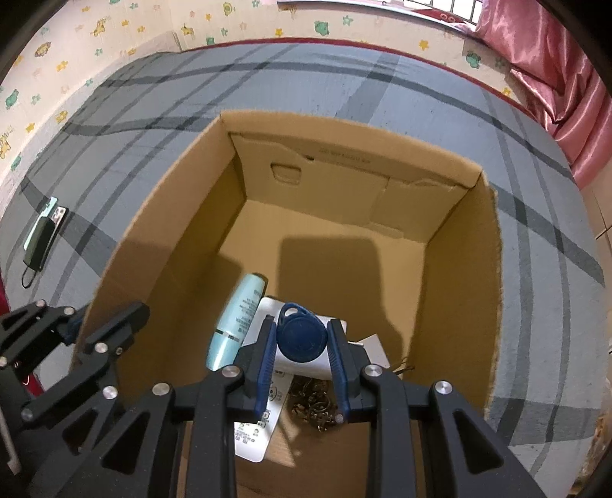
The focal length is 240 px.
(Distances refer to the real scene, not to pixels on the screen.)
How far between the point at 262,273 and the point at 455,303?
16.8 centimetres

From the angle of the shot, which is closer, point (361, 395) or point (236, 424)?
point (361, 395)

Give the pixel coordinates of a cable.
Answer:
[40,233]

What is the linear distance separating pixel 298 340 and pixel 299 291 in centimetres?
9.8

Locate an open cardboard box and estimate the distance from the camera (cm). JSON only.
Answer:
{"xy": [164, 214], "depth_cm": 13.9}

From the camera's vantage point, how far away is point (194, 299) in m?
0.21

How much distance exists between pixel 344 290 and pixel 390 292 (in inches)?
1.72

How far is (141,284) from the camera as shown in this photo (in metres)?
0.13

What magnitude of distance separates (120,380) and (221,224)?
0.17 metres

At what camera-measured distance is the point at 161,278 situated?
155mm

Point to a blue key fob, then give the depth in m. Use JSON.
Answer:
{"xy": [300, 335], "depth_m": 0.116}

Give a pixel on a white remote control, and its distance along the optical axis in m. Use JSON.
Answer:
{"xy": [253, 432], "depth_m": 0.141}

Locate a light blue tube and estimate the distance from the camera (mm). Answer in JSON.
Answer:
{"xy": [237, 313], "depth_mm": 180}

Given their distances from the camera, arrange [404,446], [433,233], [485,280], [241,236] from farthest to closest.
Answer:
1. [241,236]
2. [433,233]
3. [485,280]
4. [404,446]

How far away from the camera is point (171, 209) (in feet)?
0.47

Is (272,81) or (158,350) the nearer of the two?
(158,350)

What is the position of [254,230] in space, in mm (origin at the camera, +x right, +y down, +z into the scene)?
(-50, -37, 240)

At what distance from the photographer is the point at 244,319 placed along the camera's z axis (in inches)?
7.13

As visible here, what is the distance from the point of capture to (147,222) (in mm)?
127

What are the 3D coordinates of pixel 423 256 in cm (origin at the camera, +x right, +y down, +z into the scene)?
(12.5, -0.9, 22.0)

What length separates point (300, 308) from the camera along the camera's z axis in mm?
126

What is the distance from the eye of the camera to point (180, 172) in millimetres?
142
